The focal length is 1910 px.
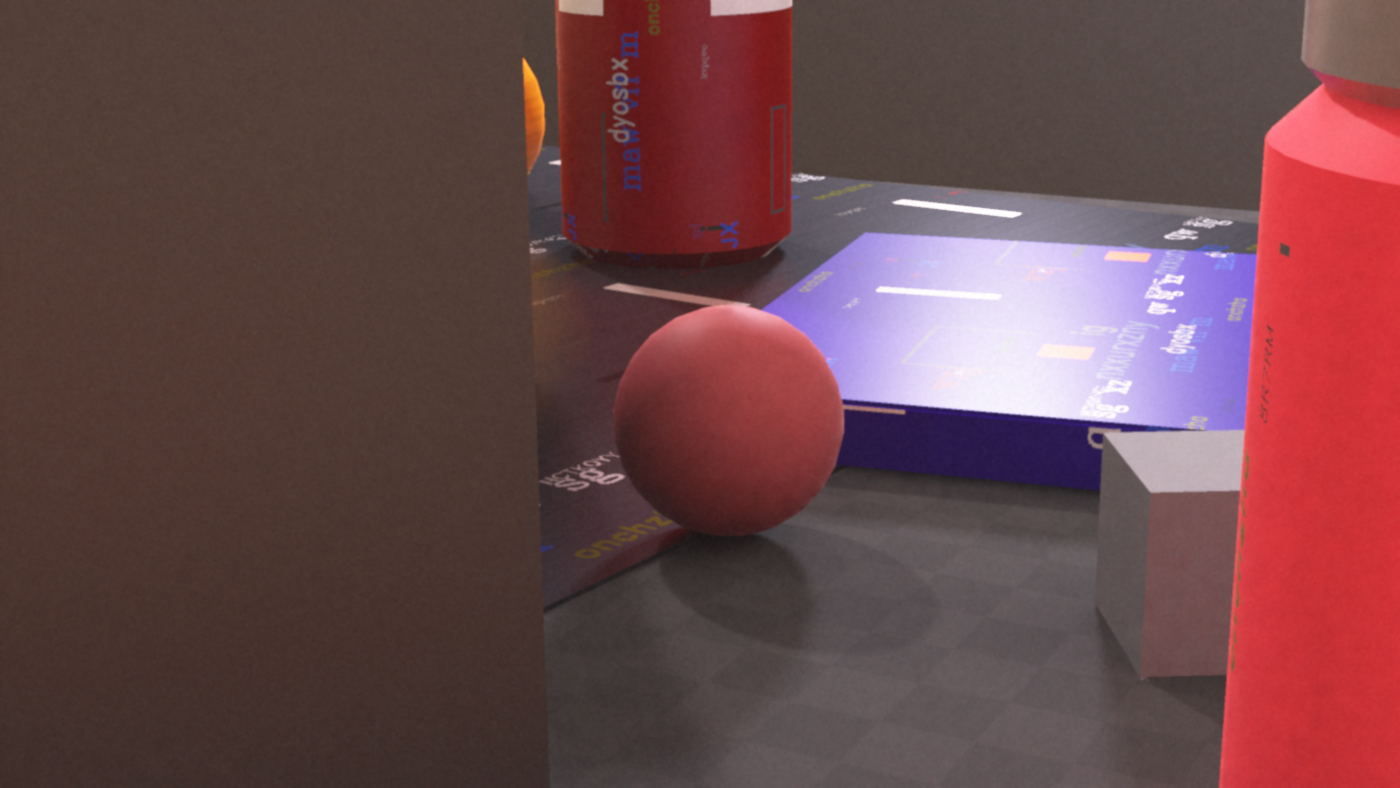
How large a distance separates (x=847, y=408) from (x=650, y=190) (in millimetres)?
193

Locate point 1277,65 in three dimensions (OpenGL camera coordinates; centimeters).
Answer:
(77.8, 44.3, -257.7)

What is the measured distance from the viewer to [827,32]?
304.1cm

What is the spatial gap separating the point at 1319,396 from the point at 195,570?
103 millimetres

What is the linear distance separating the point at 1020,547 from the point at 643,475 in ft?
0.23

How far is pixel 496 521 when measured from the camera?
0.19 metres

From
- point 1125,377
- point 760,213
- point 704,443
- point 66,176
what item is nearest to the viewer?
point 66,176

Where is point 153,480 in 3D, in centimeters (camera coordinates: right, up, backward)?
(-5.1, -0.8, -17.8)

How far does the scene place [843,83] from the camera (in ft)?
9.98

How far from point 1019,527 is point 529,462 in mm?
196

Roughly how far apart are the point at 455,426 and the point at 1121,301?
0.32 metres

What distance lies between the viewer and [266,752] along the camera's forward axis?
188 mm

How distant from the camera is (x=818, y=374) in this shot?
34.5 centimetres

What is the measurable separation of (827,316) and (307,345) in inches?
11.59

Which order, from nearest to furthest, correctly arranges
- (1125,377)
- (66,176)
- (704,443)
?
(66,176) < (704,443) < (1125,377)

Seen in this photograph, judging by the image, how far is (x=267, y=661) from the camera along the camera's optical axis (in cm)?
18.5

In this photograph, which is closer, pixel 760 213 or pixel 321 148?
pixel 321 148

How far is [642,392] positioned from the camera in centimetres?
34.2

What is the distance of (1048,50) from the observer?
110.03 inches

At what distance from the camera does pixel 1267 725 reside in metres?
0.17

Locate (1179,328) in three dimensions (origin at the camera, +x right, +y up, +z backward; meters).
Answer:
(0.112, 0.015, -0.449)
